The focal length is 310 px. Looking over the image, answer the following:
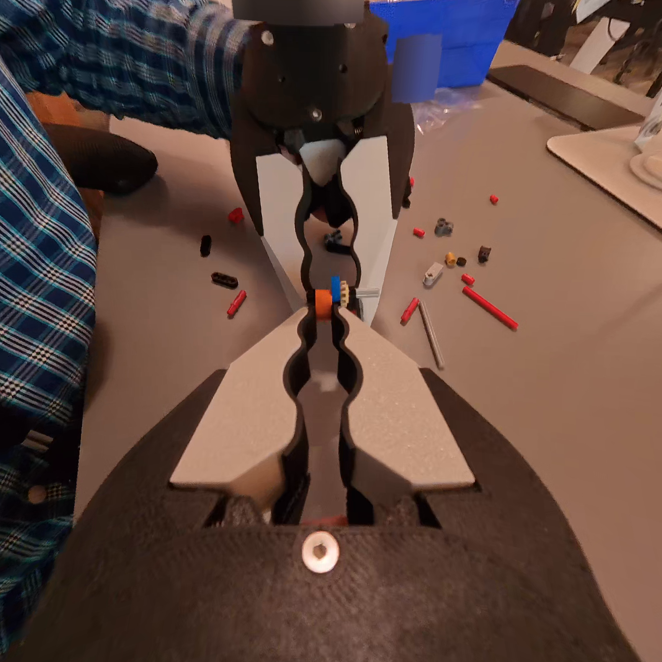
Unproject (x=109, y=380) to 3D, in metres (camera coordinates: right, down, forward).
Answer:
(-0.143, 0.032, 0.196)

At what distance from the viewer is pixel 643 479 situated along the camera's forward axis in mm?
167

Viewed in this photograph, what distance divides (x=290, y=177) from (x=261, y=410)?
0.132 meters

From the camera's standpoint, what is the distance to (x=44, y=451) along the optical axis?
0.165m

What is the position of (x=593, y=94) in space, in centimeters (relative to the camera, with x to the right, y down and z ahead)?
(40.4, -36.4, 49.3)

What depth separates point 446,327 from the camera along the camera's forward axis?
0.226m

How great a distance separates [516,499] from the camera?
6.1cm

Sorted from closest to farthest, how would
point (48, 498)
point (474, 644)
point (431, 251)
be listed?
1. point (474, 644)
2. point (48, 498)
3. point (431, 251)

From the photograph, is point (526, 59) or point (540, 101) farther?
point (526, 59)

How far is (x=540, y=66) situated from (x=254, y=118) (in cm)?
68.5

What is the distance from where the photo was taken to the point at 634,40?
2.543m

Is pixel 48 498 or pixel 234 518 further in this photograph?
pixel 48 498

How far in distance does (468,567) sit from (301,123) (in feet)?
0.597

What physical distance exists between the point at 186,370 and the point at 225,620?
0.591 ft

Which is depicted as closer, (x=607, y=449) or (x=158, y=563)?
(x=158, y=563)

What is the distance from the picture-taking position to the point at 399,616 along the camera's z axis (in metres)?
0.042

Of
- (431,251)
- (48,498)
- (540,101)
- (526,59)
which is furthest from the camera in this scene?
(526,59)

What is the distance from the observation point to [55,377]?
0.548 ft

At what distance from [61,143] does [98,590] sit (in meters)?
0.450

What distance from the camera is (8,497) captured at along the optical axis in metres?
0.149

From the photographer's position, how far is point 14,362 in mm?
150

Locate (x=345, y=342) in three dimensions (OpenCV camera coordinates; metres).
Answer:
(0.005, 0.004, 0.107)

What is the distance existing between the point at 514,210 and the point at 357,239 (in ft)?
0.764
